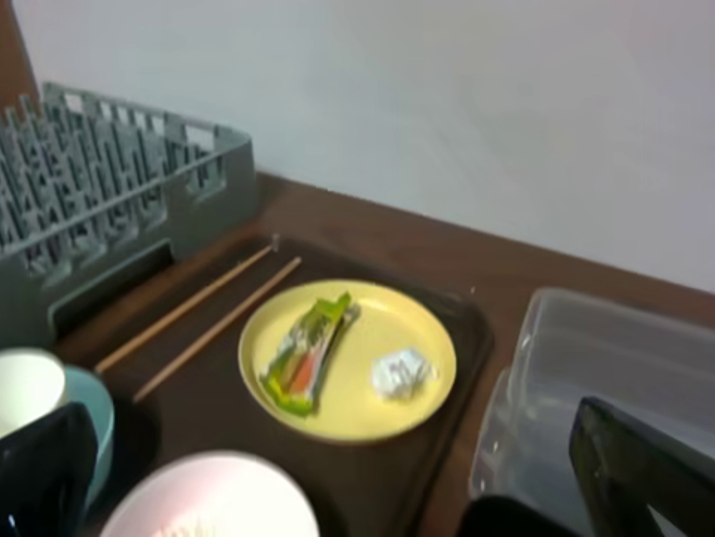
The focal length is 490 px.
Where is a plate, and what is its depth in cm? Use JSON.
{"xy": [395, 325], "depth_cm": 46.3}
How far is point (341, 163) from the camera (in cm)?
68.1
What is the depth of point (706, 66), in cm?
43.5
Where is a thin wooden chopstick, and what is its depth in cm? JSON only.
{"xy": [289, 267], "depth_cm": 53.7}
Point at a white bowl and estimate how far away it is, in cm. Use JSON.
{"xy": [5, 390], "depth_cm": 28.7}
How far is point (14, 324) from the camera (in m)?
0.407
